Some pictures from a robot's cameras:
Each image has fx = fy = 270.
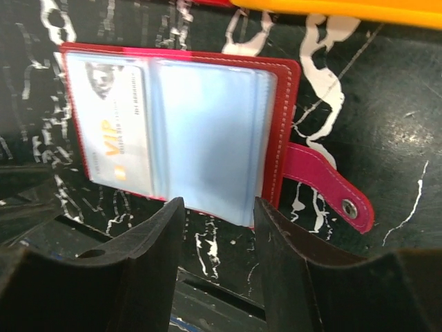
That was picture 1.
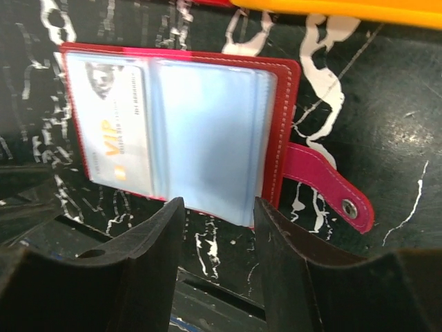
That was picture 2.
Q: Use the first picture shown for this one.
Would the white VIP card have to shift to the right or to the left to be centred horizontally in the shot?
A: right
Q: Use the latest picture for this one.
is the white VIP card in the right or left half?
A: left
